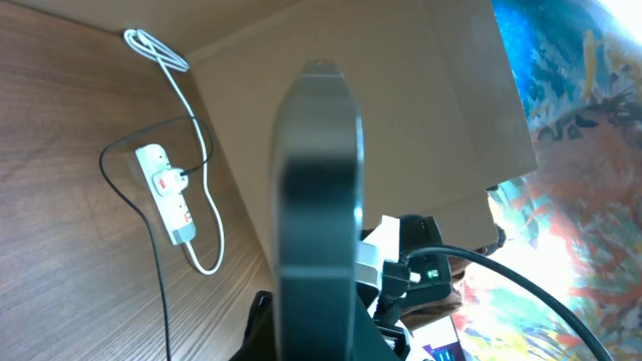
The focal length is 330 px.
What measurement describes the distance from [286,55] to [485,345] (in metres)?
2.53

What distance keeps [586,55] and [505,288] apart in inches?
61.36

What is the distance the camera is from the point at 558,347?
7.412 feet

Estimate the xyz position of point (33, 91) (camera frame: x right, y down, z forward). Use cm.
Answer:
(-41.8, -13.0, 46.7)

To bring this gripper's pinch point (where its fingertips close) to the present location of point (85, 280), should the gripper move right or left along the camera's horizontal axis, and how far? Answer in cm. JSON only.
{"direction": "left", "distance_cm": 33.1}

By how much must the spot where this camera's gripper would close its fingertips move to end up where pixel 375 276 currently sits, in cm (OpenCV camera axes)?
(2.6, 1.0, 5.6)

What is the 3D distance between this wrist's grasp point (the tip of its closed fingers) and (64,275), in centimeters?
48.8

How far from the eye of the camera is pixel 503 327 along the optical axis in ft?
7.63

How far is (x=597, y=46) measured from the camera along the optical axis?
1859mm

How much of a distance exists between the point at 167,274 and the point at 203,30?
58.2 centimetres

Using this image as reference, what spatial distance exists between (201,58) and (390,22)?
1.687ft

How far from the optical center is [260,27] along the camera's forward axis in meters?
0.85

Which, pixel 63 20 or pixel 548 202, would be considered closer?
pixel 63 20

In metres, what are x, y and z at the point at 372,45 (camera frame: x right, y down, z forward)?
(0.128, -0.341, 0.815)

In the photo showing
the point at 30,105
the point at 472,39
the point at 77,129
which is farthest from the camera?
the point at 472,39

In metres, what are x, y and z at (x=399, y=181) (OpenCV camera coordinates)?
(0.204, -0.001, 0.852)

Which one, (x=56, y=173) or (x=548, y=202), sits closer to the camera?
(x=56, y=173)

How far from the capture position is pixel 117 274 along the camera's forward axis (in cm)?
50.3

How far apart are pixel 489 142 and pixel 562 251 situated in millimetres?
1825

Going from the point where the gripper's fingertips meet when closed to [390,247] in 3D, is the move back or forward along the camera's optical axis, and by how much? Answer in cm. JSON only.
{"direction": "forward", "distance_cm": 6.8}

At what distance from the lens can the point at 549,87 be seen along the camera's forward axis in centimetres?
195.7

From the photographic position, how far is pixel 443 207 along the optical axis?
84.6 cm

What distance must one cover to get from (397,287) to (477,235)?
2.567 ft

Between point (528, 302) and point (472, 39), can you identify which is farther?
point (528, 302)

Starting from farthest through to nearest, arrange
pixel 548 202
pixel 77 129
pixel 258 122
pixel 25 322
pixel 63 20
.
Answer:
1. pixel 548 202
2. pixel 258 122
3. pixel 63 20
4. pixel 77 129
5. pixel 25 322

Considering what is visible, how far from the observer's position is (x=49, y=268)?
41.6 cm

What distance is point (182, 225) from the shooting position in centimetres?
64.6
